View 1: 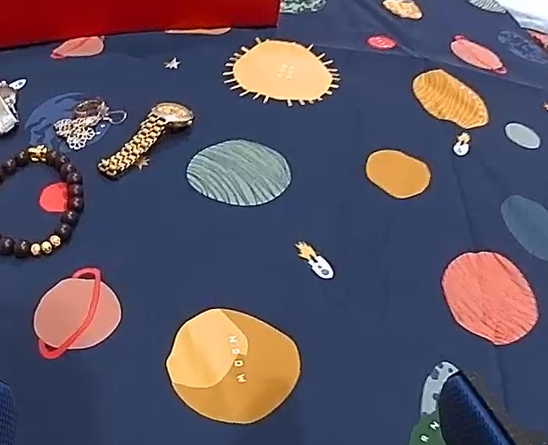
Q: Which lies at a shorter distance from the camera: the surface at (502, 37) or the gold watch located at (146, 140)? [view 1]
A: the gold watch located at (146, 140)
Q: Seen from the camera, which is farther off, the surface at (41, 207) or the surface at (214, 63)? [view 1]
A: the surface at (214, 63)
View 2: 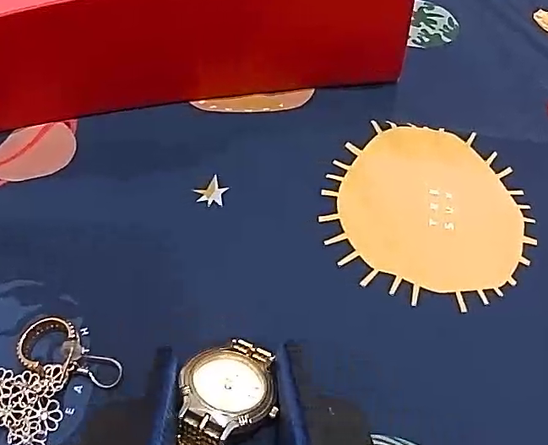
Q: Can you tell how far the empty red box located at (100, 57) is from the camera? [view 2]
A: 6.4 inches
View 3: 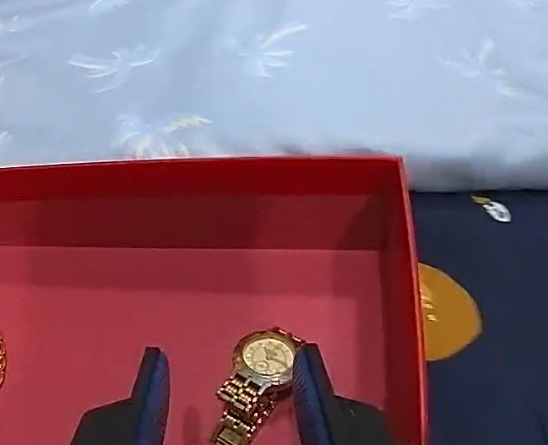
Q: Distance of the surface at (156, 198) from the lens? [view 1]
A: 9.3 inches
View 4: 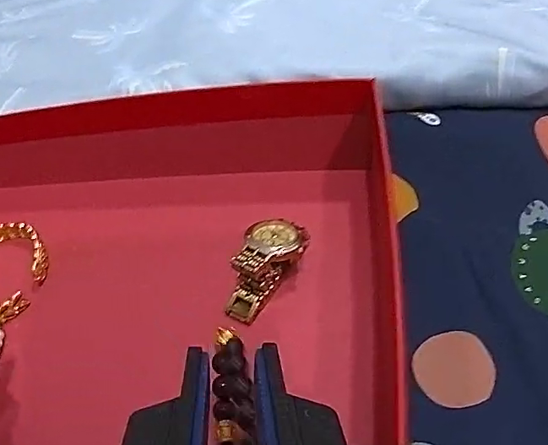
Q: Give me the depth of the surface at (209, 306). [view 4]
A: 7.9 inches
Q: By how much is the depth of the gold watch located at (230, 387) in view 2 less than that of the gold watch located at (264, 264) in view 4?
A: 3.1 inches
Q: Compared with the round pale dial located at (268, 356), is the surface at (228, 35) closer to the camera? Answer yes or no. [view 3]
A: no
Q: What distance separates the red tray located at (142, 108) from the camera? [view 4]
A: 8.8 inches
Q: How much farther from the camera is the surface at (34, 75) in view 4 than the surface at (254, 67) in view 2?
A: 4.1 inches
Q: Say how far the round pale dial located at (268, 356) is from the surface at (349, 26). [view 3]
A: 7.0 inches
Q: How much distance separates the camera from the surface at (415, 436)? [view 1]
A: 6.7 inches
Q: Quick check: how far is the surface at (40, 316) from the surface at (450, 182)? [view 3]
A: 6.9 inches
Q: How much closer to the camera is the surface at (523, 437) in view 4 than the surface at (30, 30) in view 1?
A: 6.5 inches
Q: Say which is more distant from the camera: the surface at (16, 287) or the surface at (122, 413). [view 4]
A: the surface at (16, 287)
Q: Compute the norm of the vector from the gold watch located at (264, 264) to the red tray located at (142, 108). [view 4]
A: 3.6 inches
